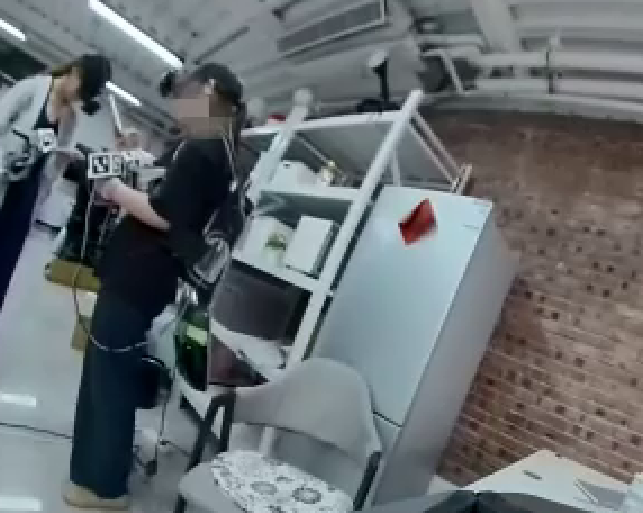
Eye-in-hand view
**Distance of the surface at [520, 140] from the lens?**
Roughly 181 centimeters

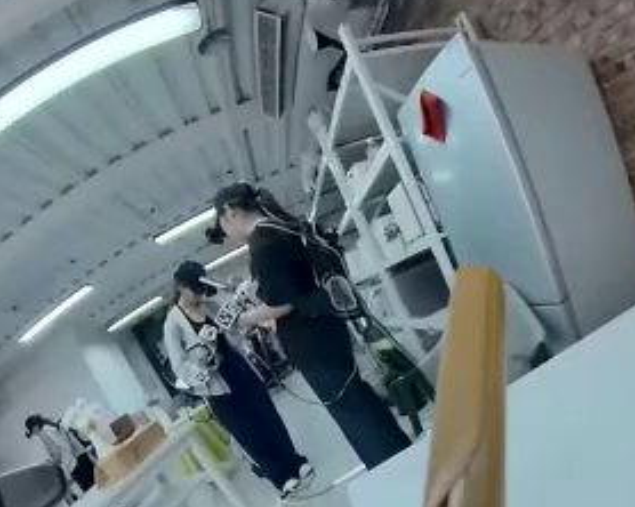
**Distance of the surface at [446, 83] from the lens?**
Roughly 106 centimeters

